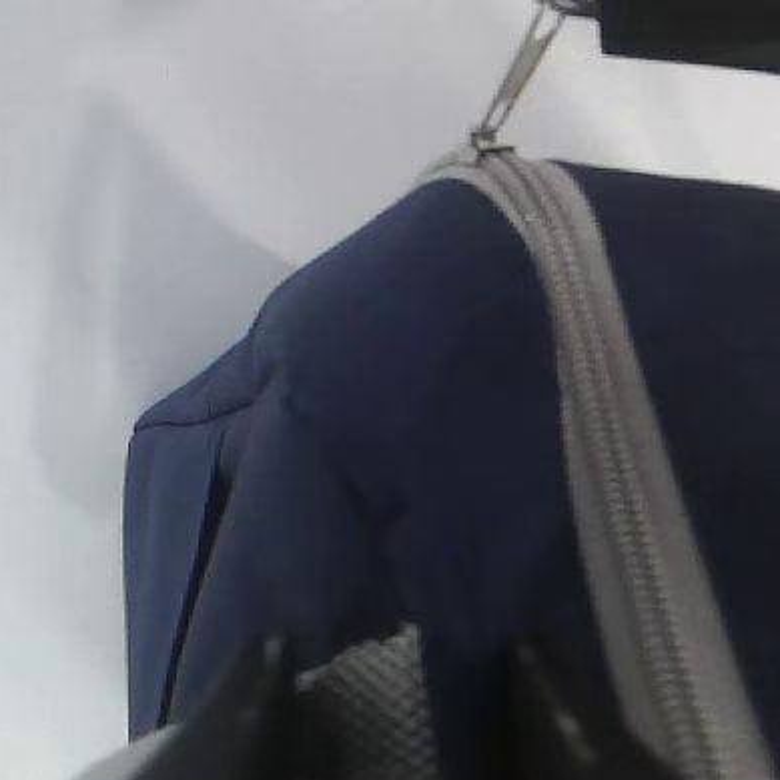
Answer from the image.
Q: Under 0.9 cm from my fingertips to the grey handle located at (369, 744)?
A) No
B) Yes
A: A
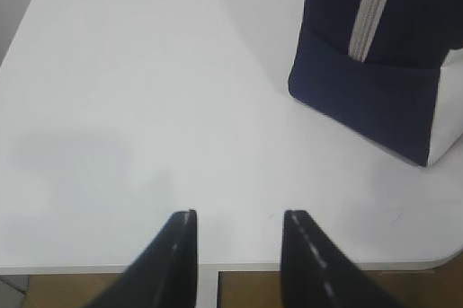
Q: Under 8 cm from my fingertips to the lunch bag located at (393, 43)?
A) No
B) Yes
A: A
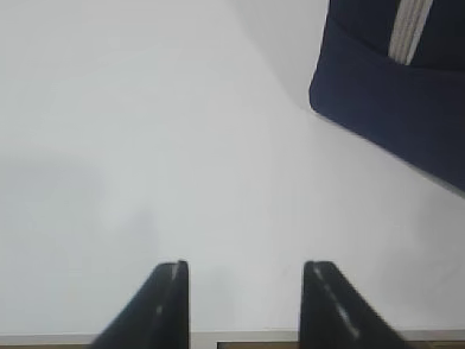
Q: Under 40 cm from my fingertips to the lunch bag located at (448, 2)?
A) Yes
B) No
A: A
